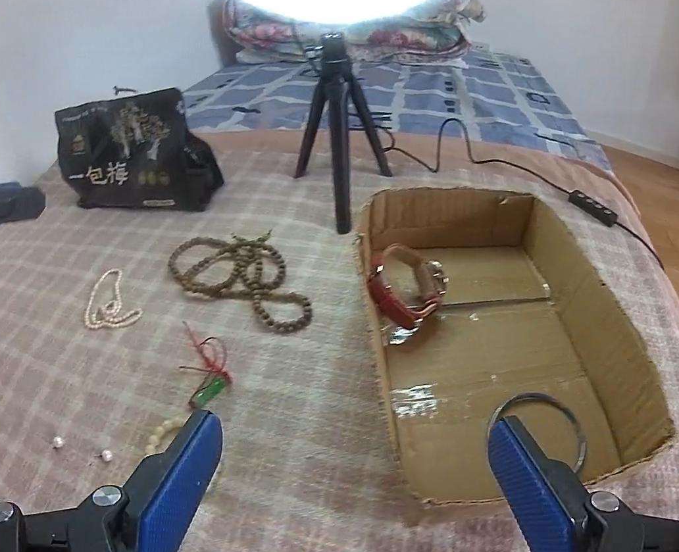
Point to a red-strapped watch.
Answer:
(404, 291)

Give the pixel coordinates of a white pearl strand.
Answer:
(108,302)

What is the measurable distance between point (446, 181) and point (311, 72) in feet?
2.250

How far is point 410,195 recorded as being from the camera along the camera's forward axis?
345 millimetres

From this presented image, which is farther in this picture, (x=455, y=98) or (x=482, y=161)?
(x=455, y=98)

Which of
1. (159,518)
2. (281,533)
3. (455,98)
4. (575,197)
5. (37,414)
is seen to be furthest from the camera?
(455,98)

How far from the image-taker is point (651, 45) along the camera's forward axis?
3.504 feet

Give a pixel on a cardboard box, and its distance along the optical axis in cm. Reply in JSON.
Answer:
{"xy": [604, 302], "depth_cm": 24.8}

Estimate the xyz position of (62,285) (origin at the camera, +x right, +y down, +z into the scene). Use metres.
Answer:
(-0.304, 0.005, 0.370)

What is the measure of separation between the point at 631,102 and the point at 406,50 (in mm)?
1074

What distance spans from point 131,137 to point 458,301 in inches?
15.93

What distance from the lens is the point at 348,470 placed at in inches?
9.00

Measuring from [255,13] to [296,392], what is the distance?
3.763 feet

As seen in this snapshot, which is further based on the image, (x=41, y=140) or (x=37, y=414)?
(x=41, y=140)

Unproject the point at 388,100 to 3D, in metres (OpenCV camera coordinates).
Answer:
(0.100, -0.372, 0.794)

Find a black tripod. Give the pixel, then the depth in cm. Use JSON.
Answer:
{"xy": [339, 131], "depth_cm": 39.1}

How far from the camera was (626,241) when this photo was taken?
0.387m

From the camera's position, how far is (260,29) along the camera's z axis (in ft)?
3.363

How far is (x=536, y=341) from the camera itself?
0.942 feet

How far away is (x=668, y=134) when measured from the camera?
127.6cm

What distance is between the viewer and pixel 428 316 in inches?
12.27

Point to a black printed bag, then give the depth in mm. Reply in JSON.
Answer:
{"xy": [131, 158], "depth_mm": 437}

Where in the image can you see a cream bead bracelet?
[163,433]
